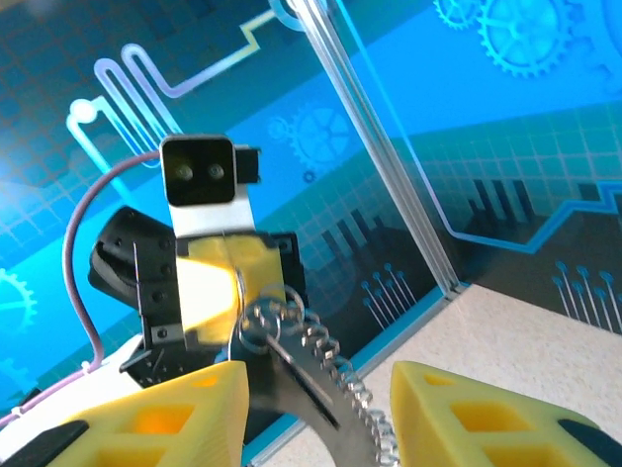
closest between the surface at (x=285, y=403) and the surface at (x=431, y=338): surface at (x=285, y=403)
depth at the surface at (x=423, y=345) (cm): 84.6
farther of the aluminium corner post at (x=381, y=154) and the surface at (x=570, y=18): aluminium corner post at (x=381, y=154)
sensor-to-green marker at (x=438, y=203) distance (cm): green marker not found
